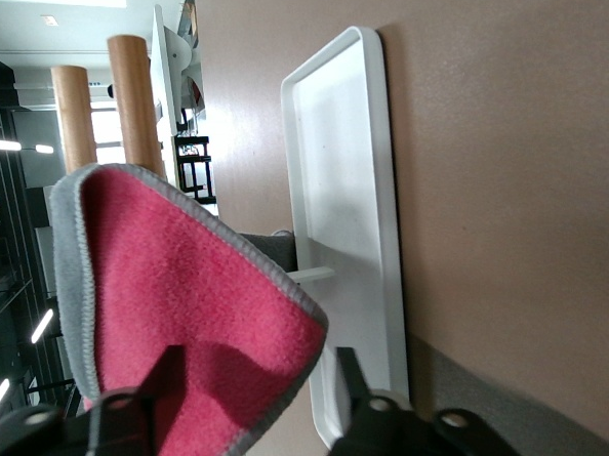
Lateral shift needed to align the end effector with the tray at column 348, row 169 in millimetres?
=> right 42 mm
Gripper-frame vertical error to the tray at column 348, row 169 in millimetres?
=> up 81 mm
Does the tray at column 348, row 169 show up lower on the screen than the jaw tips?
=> no
